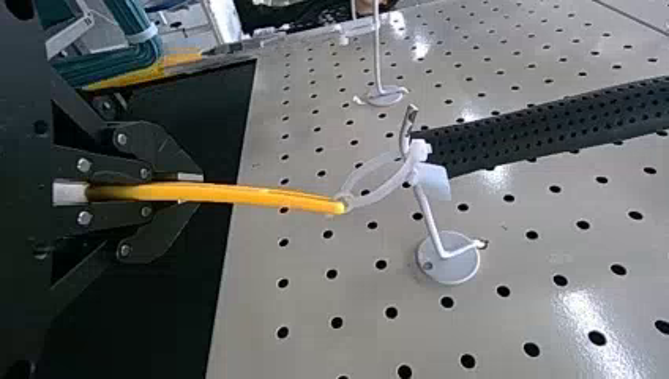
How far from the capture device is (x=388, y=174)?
0.25 meters

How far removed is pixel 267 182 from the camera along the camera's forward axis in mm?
264

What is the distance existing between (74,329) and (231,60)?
363mm

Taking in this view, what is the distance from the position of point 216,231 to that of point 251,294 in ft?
0.22

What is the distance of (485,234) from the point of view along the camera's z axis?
19.9cm

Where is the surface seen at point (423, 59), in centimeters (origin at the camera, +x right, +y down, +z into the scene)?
(8.8, -13.5, 35.7)

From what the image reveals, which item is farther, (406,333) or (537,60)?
(537,60)

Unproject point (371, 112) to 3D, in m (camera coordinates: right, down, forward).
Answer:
(0.028, -0.066, 0.304)

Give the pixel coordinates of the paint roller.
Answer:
(237, 193)

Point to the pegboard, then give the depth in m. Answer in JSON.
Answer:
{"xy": [512, 315], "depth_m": 0.165}

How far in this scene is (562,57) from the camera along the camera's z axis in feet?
1.03

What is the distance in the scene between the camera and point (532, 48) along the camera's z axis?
1.094 feet

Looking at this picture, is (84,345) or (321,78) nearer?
(84,345)

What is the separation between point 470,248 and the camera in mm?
189

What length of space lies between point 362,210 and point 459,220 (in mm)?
62

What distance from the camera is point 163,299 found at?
211 millimetres

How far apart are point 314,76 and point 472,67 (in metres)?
0.16

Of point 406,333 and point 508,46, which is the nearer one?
point 406,333

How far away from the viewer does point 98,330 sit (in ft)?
0.67
